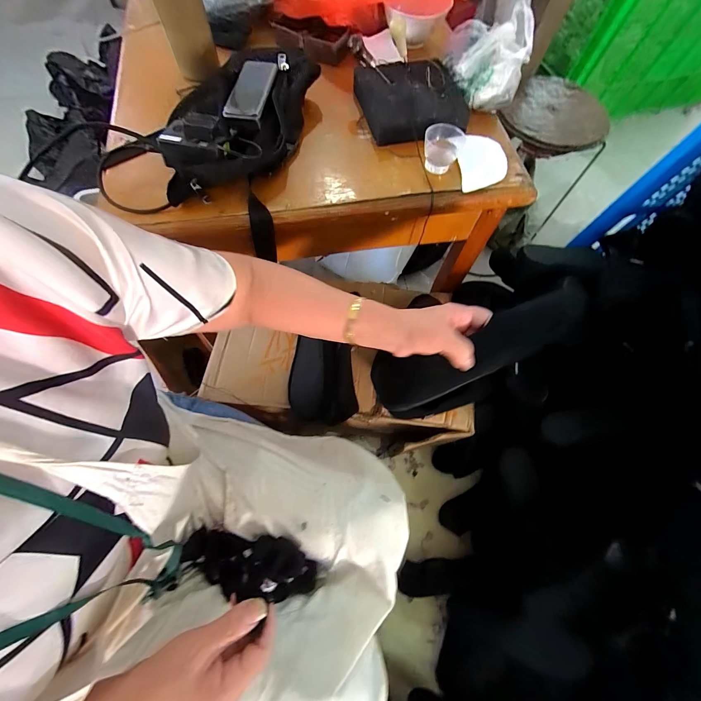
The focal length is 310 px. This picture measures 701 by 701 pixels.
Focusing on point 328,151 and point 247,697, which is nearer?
point 247,697

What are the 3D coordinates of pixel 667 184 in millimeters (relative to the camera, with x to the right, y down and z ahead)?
(585, -306, 574)

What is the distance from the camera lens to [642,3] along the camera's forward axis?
3.446ft

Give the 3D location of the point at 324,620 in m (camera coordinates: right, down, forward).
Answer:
(-0.033, 0.337, 0.388)

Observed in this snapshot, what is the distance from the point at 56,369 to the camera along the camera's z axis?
8.04 inches

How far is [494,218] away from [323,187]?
0.951 ft

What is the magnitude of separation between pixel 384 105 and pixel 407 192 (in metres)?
0.14

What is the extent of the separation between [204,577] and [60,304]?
1.286 feet

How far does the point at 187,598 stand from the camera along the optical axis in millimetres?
387

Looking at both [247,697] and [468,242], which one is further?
[468,242]

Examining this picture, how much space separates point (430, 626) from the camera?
0.73m

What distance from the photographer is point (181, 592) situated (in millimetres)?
390

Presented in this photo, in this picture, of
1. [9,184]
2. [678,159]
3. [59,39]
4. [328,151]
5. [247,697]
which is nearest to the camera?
[9,184]

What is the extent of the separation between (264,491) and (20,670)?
0.761 feet

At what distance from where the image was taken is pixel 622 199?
600 millimetres

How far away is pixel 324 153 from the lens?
46.8 cm

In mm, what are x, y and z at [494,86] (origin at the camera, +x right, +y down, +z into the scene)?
(219, -400, 471)

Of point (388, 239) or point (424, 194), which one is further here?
point (388, 239)

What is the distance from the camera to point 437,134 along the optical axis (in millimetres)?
444

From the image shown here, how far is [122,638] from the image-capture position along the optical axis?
347 mm

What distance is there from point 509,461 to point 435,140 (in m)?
0.61

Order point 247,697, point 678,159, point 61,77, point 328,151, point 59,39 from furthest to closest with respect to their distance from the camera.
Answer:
point 59,39 → point 61,77 → point 678,159 → point 328,151 → point 247,697

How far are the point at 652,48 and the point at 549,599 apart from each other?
1.88 meters
